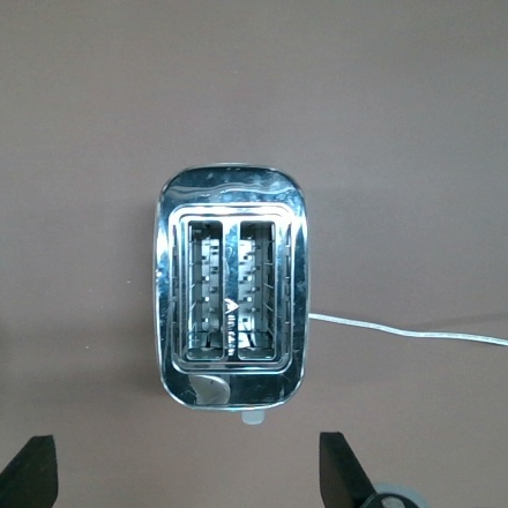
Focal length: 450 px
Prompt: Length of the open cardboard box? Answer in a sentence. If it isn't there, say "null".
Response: null

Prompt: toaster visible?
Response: yep

